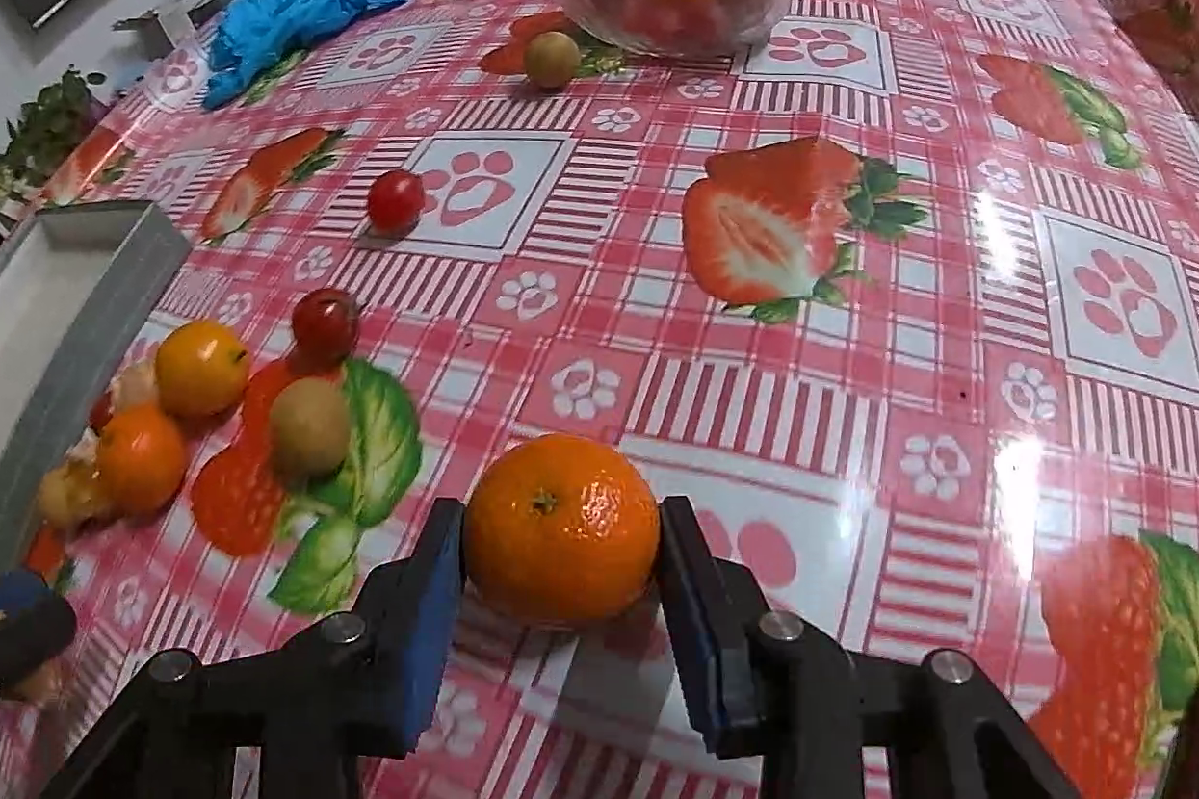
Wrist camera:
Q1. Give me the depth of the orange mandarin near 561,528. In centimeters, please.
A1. 9.8 cm

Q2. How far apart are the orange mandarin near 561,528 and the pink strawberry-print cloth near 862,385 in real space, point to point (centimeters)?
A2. 9.3 cm

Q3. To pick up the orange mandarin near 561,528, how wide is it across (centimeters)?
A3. 3.6 cm

